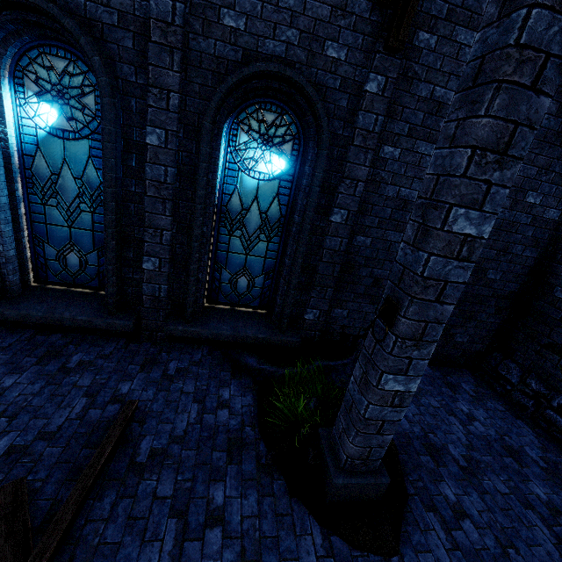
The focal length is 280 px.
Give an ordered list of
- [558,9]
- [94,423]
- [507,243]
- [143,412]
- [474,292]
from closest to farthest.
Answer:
1. [558,9]
2. [94,423]
3. [143,412]
4. [507,243]
5. [474,292]

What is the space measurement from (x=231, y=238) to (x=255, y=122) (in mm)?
1954

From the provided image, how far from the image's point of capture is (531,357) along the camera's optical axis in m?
5.77

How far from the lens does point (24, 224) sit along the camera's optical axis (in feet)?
15.2

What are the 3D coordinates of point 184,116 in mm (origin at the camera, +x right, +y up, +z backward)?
(-1379, 2362, -4031)

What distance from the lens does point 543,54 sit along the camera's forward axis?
1.78 meters

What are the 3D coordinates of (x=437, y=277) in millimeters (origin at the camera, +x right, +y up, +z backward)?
(1296, 25, -2324)

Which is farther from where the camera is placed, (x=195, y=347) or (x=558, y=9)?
(x=195, y=347)

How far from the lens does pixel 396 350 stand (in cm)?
259

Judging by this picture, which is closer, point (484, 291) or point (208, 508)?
point (208, 508)

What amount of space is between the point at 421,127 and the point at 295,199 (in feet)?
7.52

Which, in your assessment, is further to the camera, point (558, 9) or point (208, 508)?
point (208, 508)

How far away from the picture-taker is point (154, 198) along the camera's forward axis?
4.34 m

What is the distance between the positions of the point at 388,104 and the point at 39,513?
652cm

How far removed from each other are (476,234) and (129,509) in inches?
163

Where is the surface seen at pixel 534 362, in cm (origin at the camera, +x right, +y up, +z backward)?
(515, -165, -571)

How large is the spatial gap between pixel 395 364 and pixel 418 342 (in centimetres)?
29

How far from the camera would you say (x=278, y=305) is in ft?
17.5

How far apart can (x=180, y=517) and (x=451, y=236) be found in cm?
371

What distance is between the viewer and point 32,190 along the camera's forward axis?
4.48 meters

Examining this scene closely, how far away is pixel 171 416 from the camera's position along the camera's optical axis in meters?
3.94

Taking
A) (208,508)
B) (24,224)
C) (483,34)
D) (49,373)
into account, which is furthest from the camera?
(24,224)

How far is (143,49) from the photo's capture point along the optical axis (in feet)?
12.1
